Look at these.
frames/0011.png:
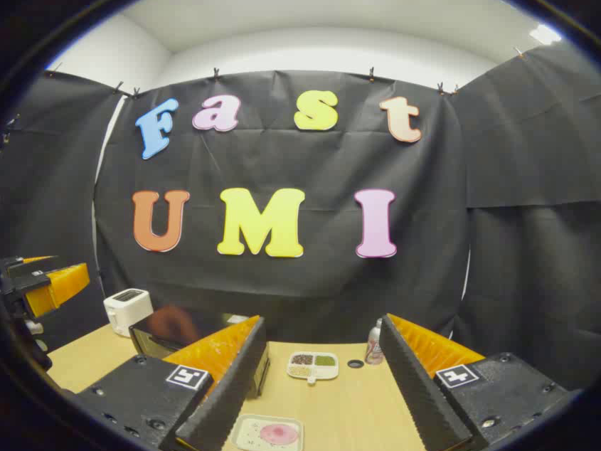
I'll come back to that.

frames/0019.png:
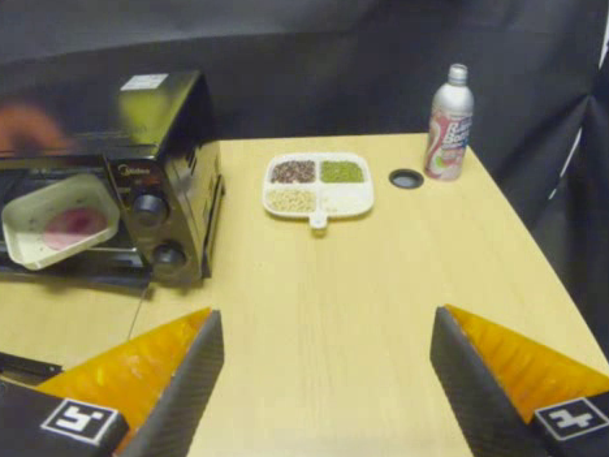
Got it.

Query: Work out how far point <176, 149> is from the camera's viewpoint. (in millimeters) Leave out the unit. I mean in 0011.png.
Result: 911
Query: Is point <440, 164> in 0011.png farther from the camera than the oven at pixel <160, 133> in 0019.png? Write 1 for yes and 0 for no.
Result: 1
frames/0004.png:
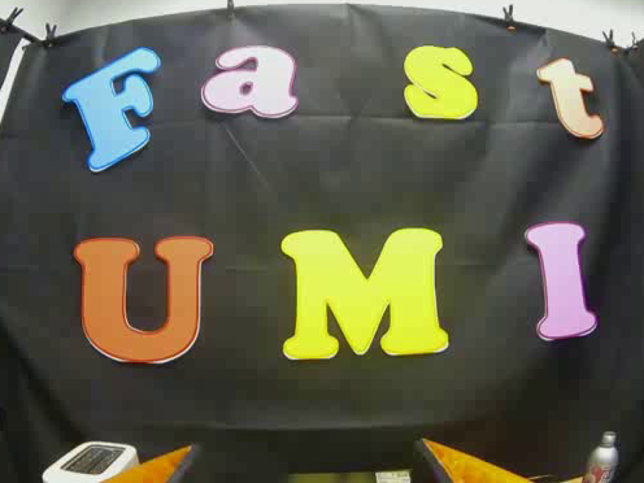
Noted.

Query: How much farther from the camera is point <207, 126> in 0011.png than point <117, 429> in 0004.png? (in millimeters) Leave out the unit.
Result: 247
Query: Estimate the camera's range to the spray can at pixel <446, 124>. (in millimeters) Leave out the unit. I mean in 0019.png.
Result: 554
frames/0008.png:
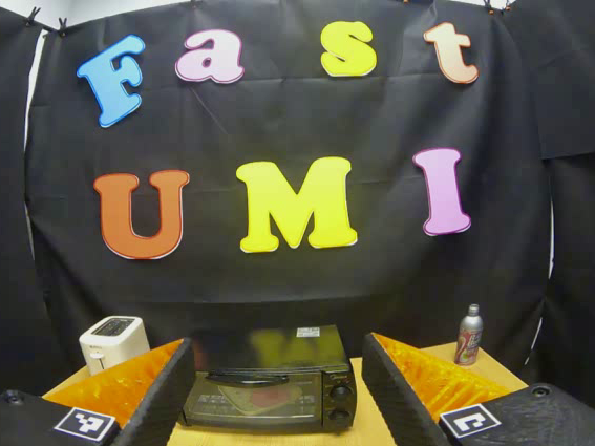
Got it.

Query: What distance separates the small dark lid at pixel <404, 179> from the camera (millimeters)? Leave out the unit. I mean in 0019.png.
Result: 622
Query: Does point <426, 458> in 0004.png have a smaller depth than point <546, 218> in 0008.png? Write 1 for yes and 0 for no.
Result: 1
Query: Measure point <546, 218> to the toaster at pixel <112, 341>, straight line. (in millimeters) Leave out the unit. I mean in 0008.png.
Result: 1322
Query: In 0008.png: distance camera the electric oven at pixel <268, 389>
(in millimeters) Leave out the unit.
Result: 508
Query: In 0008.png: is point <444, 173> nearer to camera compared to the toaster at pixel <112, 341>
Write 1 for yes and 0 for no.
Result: 0
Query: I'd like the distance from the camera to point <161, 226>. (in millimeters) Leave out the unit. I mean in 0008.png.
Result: 937
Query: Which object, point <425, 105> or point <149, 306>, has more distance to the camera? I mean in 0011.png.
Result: point <425, 105>
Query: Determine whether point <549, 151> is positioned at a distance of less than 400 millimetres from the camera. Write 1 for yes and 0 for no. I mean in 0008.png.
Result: 0
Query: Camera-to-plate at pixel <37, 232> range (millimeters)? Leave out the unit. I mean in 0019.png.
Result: 432
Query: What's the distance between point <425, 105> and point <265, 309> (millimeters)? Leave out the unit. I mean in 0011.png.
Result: 1405
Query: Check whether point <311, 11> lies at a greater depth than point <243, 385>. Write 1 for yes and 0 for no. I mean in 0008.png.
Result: 1
